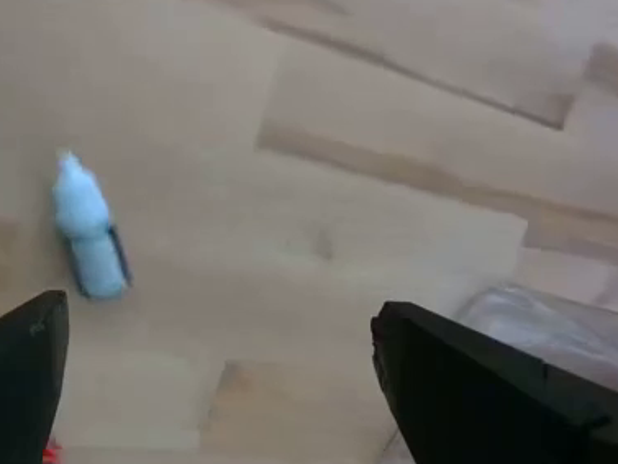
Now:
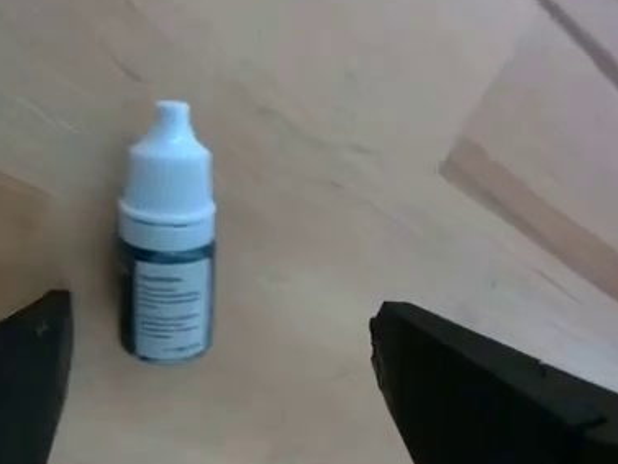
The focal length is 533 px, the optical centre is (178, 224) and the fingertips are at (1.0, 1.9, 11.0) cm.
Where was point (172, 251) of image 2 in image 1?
[89, 235]
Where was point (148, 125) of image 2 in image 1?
[57, 174]
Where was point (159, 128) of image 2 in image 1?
[63, 174]
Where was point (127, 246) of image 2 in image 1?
[60, 237]
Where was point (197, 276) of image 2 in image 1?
[107, 244]
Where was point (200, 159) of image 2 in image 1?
[89, 183]
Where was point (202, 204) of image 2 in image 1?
[97, 205]
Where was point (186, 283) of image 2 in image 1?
[102, 250]
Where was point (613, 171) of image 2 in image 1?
[389, 111]
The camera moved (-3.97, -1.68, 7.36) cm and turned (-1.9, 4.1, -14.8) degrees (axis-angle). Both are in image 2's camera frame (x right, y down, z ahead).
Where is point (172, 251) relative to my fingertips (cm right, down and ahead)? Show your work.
Match in image 1: (89, 235)
Lens distortion: small
Without the rotation = (89, 235) rotated by (1.9, -4.1, 14.8) degrees = (52, 189)
Disparity in x = 52 − 172 = -120 px
Pixels from centre = 52 − 178 = -126 px
Depth = (focal length × move right − pixels from centre × move ahead) / disparity = (533 × (-3.97) − (-126) × 7.36) / (-120) = (-2116.01 − (-927.36)) / (-120) = -1188.65 / (-120) = 9.9 cm
Right of the camera = (x − centre x) × depth / focal length = (172 − 178) × 9.9 / 533 = -0.1 cm
Down from the camera = (y − centre y) × depth / focal length = (251 − 224) × 9.9 / 533 = 0.5 cm
From the fingertips = (right, down, depth) − fingertips = (-0.1, 0.5, 9.9) − (1.0, 1.9, 11.0) = (-1.1, -1.4, -1.1) cm
Would the fingertips close on that exact spot? maybe
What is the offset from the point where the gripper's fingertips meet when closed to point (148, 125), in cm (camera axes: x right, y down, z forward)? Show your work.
Match in image 1: (57, 174)
Lens distortion: small
Without the rotation = (57, 174) rotated by (1.9, -4.1, 14.8) degrees = (36, 120)
Disparity in x = 36 − 148 = -112 px
Pixels from centre = 36 − 178 = -142 px
Depth = (focal length × move right − pixels from centre × move ahead) / disparity = (533 × (-3.97) − (-142) × 7.36) / (-112) = (-2116.01 − (-1045.12)) / (-112) = -1070.89 / (-112) = 9.6 cm
Right of the camera = (x − centre x) × depth / focal length = (148 − 178) × 9.6 / 533 = -0.5 cm
Down from the camera = (y − centre y) × depth / focal length = (125 − 224) × 9.6 / 533 = -1.8 cm
From the fingertips = (right, down, depth) − fingertips = (-0.5, -1.8, 9.6) − (1.0, 1.9, 11.0) = (-1.5, -3.7, -1.4) cm
Would the fingertips close on that exact spot? no
